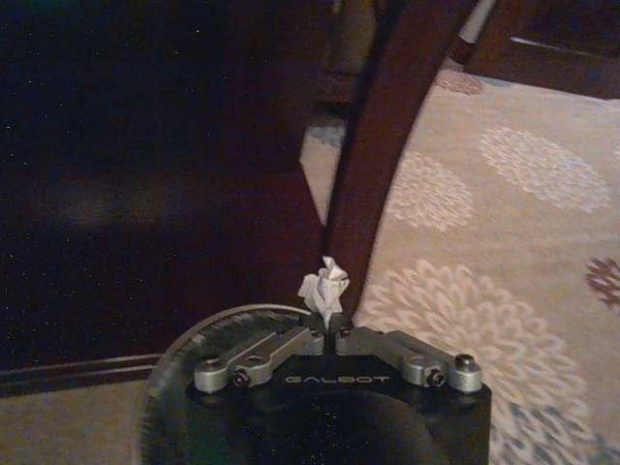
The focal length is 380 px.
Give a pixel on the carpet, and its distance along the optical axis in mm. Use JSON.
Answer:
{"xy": [504, 252], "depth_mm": 913}

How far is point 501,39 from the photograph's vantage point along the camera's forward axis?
1618 mm

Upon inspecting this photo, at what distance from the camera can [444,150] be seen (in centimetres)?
118.3

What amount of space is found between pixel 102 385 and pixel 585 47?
215.9 centimetres

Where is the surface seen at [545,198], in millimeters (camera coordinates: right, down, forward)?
(714, -110, 1117)

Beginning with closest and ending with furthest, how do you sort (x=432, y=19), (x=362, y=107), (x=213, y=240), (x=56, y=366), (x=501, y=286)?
(x=432, y=19) → (x=362, y=107) → (x=56, y=366) → (x=213, y=240) → (x=501, y=286)

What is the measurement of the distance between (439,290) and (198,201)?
52.1cm

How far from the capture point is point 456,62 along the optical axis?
176.2 cm

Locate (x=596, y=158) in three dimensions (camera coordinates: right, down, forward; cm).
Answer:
(106.3, -28.1, 137.3)

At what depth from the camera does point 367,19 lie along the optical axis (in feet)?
3.137

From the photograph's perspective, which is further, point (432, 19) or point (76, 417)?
point (76, 417)

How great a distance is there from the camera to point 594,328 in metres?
0.802

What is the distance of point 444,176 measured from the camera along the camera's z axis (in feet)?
3.553

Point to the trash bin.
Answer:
(208, 325)

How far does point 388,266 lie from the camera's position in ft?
2.638

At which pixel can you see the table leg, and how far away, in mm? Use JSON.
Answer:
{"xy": [383, 145], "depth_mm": 412}

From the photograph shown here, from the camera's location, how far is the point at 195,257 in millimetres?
650

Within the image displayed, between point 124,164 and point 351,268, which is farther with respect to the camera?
point 124,164

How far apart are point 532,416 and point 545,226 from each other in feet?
1.882

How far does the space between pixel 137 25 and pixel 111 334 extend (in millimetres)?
451

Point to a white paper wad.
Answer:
(325,287)
